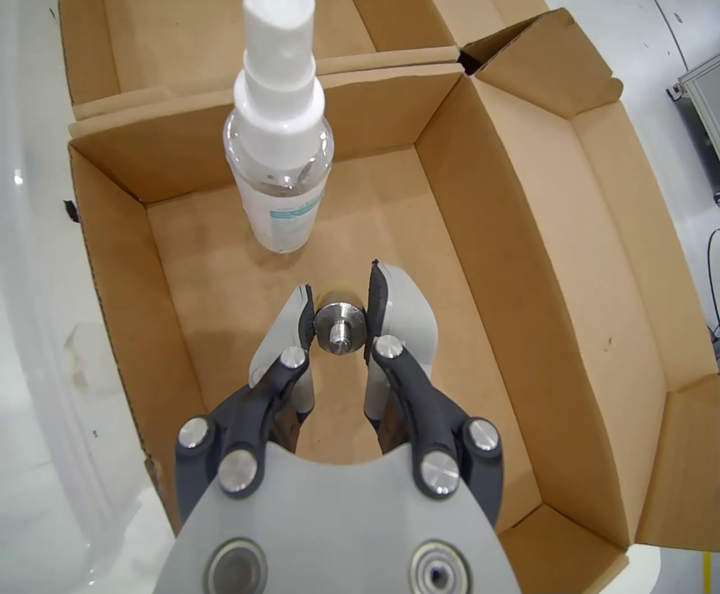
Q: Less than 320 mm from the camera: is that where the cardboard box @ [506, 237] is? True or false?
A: True
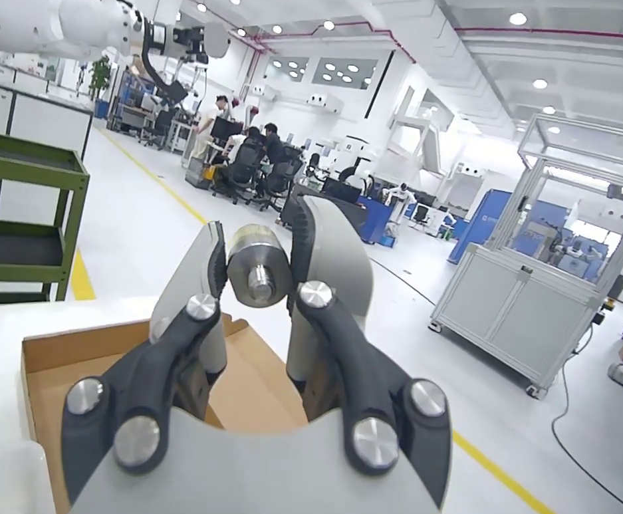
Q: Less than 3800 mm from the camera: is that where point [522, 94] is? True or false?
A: False
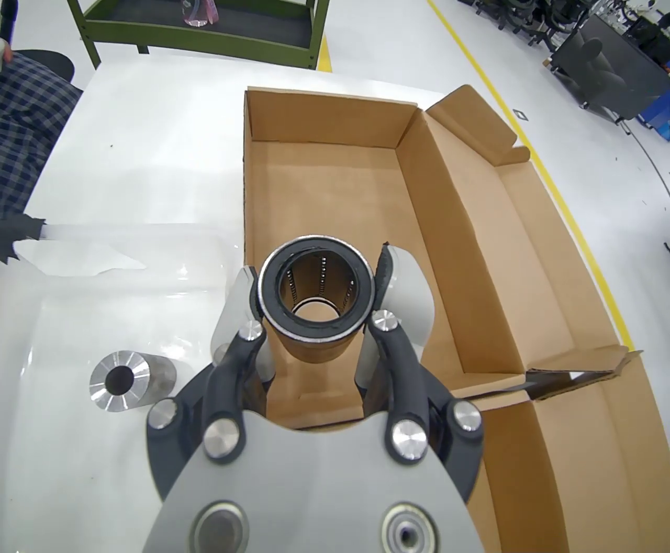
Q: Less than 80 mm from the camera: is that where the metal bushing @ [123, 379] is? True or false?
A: False
